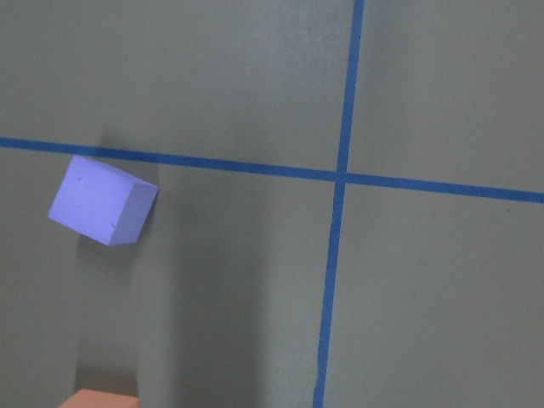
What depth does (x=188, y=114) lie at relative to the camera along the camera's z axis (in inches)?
15.81

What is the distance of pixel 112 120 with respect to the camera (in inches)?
15.99

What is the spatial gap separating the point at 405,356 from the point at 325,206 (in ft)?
0.540

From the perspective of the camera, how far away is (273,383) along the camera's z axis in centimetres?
38.6

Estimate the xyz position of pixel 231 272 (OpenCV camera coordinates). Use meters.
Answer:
(-0.041, 0.070, 0.393)

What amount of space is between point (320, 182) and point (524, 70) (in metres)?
0.228

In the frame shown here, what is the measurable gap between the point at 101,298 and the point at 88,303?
0.55 inches

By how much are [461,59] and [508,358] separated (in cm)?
29.5

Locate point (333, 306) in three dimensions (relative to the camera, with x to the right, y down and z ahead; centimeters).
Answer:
(6.0, 10.2, 38.6)

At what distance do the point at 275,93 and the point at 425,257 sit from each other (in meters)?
0.219

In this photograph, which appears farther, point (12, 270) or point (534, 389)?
point (12, 270)

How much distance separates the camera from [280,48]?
39.8 cm

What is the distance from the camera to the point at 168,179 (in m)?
0.400

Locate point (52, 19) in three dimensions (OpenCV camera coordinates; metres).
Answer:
(-0.233, -0.195, 0.414)

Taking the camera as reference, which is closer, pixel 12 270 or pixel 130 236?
pixel 130 236

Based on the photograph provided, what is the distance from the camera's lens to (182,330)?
1.289 ft

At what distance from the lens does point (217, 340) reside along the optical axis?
15.38 inches

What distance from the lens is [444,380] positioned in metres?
0.377

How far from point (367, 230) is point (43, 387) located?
36.5cm

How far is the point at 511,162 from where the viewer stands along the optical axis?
0.381m
